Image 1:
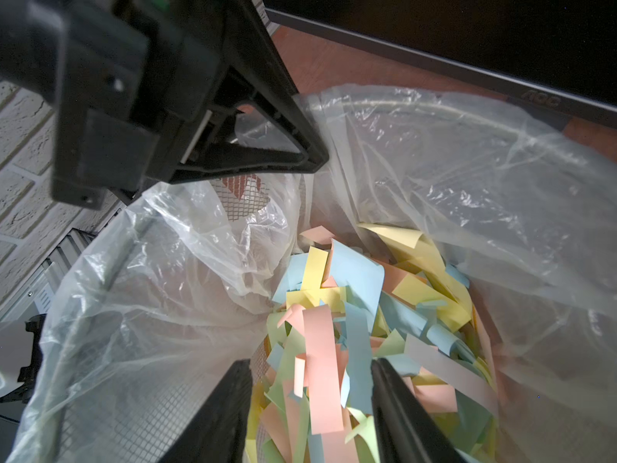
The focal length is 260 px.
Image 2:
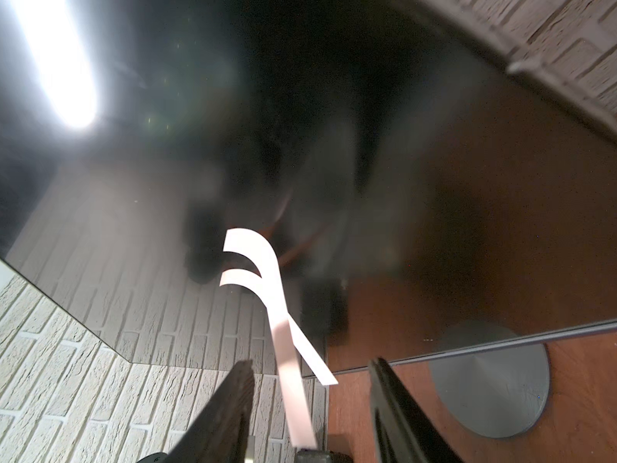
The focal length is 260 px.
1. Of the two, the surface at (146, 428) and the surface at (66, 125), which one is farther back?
surface at (146, 428)
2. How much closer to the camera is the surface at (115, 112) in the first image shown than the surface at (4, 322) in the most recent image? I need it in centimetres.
62.5
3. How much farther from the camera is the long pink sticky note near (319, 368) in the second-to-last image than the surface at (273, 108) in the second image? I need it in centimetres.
9.4
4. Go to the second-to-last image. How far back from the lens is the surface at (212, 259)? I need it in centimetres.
15.0
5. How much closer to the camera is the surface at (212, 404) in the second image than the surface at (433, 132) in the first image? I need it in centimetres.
2.9
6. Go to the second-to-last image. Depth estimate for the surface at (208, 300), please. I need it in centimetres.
17.6
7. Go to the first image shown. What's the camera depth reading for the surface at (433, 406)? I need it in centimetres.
16.3
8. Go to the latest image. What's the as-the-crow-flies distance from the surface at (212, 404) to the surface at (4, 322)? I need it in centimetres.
100.2
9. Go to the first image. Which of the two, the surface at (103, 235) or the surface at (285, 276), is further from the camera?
surface at (285, 276)
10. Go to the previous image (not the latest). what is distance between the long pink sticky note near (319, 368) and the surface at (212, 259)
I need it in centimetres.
9.1
